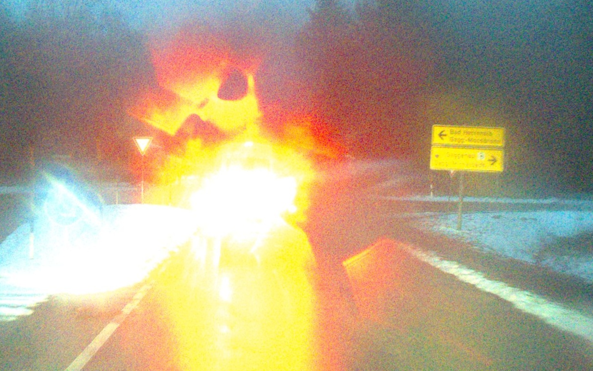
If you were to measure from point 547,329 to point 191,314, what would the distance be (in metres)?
4.04

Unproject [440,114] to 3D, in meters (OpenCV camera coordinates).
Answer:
(4.54, -2.13, 24.84)

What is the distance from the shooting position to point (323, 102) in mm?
67488

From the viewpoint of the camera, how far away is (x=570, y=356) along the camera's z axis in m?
7.44

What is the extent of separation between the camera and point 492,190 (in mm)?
24608

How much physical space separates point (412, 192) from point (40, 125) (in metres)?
15.3

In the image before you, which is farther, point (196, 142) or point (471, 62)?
point (196, 142)

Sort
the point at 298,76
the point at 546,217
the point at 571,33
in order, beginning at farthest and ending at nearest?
the point at 298,76 > the point at 546,217 > the point at 571,33

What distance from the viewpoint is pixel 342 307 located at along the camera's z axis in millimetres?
9979

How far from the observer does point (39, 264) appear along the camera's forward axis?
461 inches

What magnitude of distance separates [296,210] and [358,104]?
53868 mm

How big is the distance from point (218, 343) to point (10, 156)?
5.29m

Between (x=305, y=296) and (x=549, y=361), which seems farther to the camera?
(x=305, y=296)

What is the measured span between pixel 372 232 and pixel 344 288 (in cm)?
1302

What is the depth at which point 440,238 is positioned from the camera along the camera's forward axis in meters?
22.0

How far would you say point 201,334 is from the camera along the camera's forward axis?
795 centimetres

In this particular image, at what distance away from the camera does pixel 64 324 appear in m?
8.25

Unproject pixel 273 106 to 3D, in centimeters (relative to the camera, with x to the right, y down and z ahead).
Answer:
(-210, -687, 7194)

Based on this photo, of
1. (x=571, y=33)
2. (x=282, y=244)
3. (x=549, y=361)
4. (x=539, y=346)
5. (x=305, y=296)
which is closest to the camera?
(x=549, y=361)

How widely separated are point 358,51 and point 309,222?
55.6m

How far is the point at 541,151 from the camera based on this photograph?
24383mm

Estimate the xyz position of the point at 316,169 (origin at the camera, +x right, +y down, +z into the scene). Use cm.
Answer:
(176, -142, 7045)

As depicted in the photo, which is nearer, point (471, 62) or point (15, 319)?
point (15, 319)
